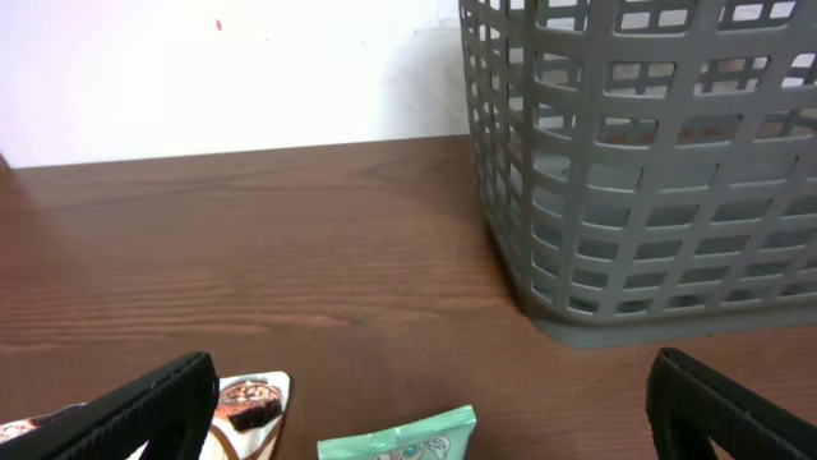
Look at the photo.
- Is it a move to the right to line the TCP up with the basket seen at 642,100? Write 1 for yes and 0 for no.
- 1
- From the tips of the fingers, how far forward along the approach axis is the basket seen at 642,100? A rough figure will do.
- 10 centimetres
